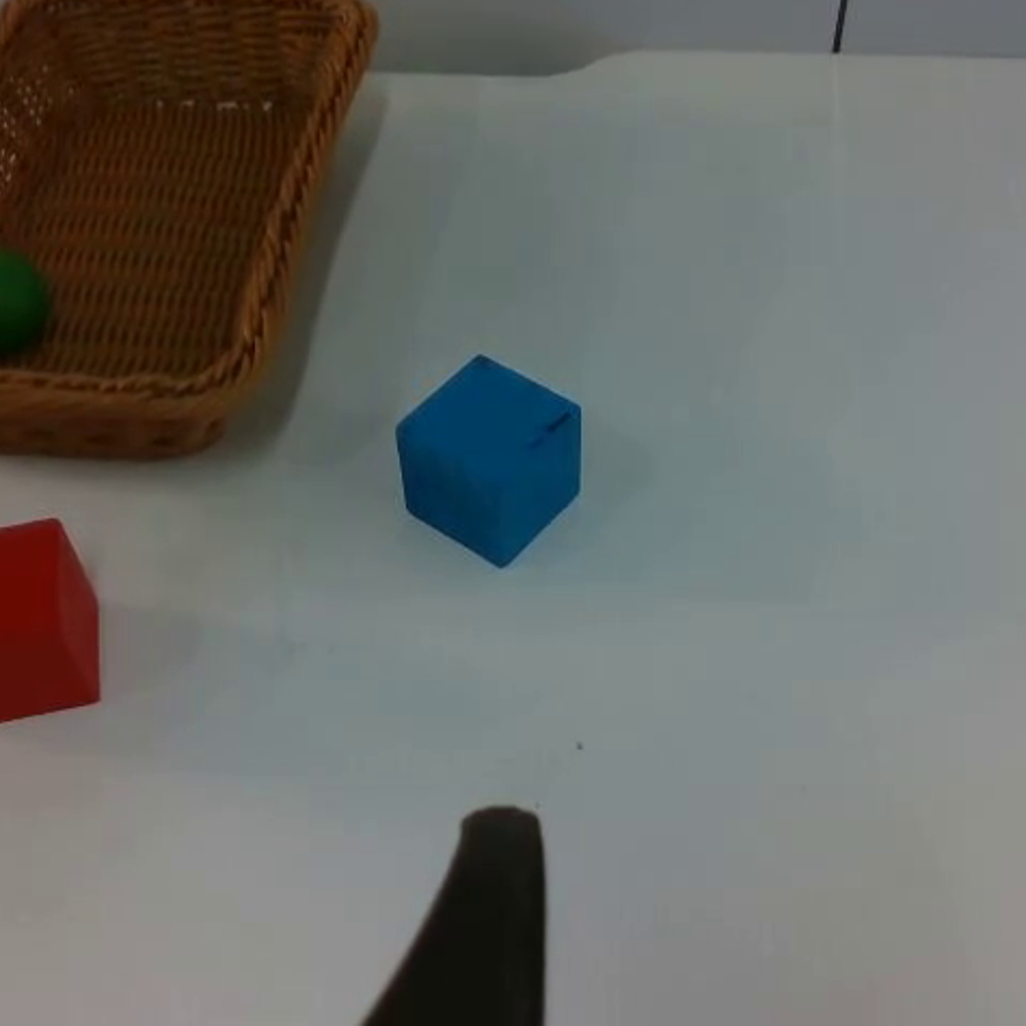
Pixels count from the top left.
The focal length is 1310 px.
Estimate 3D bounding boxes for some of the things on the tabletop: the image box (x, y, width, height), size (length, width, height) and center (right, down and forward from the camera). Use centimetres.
blue cube: [395, 356, 186, 210]; [5.3, 5.0, 5.0]; [-0.8, -1.5, 49.4] cm

